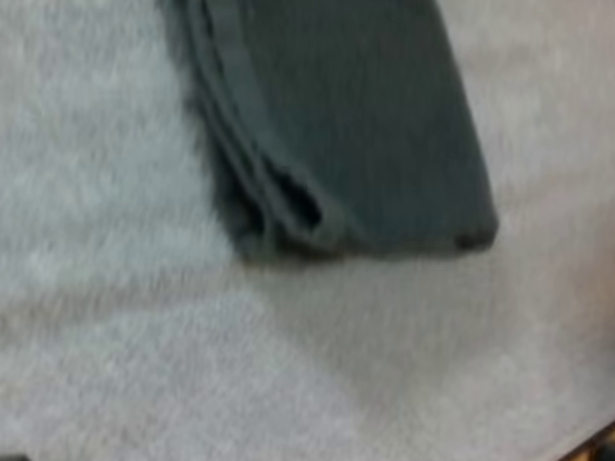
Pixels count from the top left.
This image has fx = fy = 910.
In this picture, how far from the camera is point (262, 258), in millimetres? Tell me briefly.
Point (262, 258) is at a depth of 355 millimetres.
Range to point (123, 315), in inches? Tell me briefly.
The estimated depth of point (123, 315) from the camera is 12.3 inches.
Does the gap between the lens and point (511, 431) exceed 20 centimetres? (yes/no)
Yes.
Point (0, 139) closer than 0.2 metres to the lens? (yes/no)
No.
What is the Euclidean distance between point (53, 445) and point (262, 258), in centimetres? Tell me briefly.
As the crow flies, point (53, 445) to point (262, 258) is 11.2 centimetres.
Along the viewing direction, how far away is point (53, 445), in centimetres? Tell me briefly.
Measured from the camera, point (53, 445) is 28.2 centimetres away.
